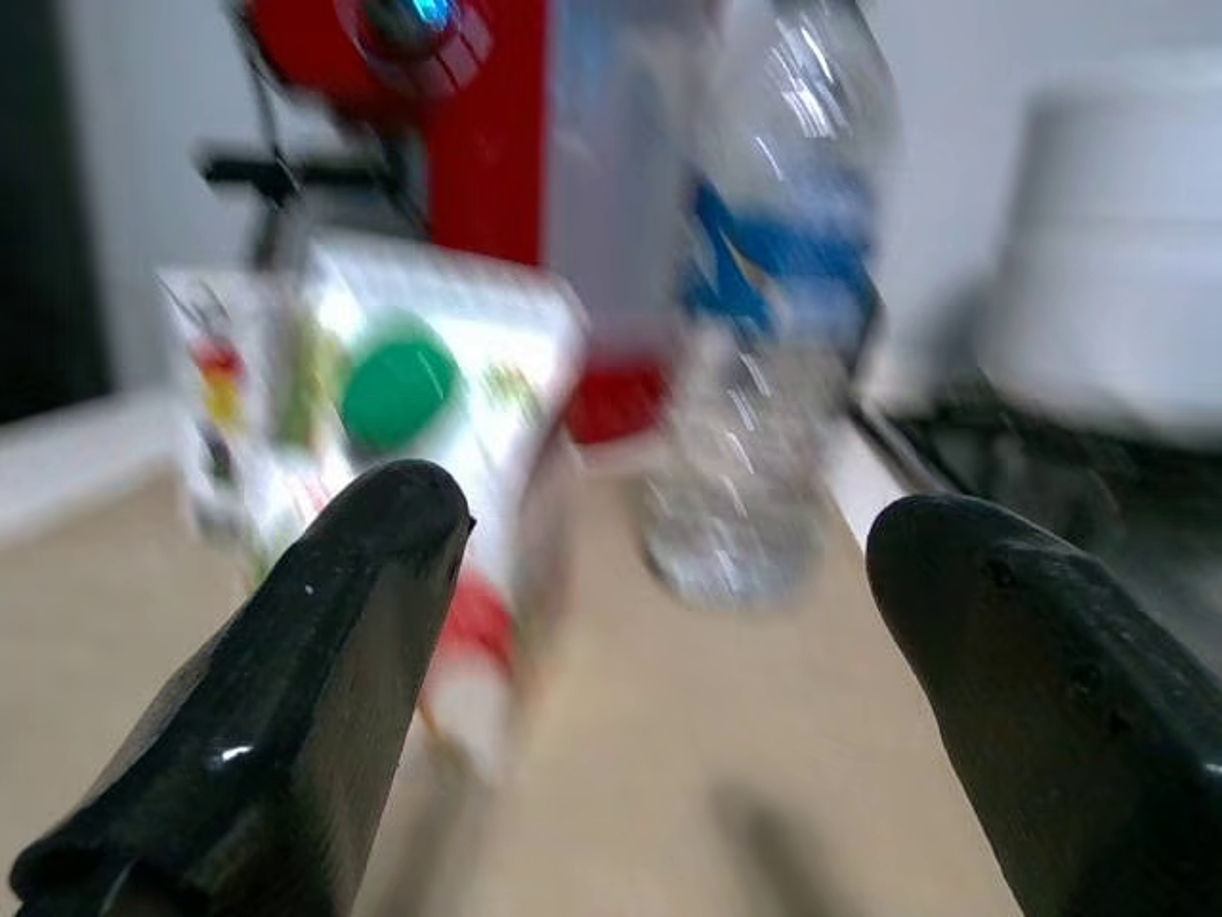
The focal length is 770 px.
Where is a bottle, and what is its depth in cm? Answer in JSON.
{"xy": [799, 113], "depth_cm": 21.1}
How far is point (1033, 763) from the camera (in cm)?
6.9
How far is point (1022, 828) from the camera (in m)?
0.07
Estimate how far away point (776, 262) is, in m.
0.22
